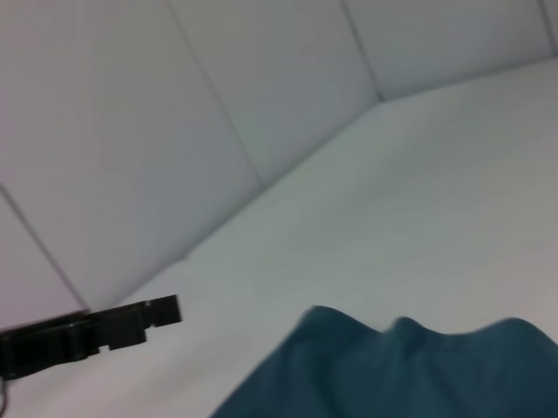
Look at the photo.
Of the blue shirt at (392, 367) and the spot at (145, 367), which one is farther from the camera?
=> The spot at (145, 367).
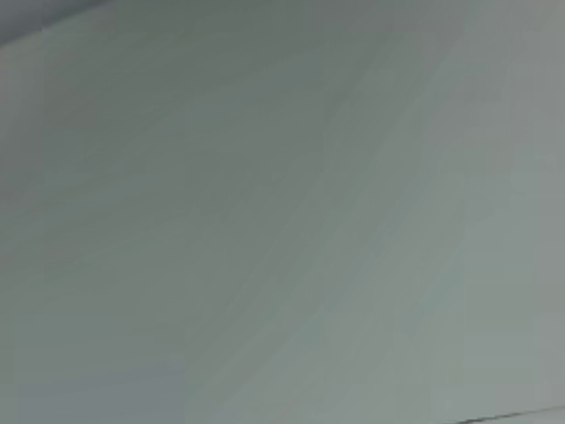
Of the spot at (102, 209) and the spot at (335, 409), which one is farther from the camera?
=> The spot at (102, 209).
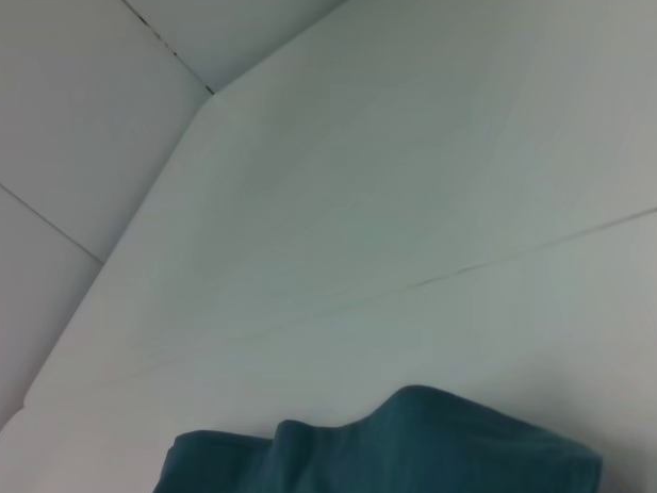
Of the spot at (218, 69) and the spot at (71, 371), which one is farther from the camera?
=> The spot at (218, 69).
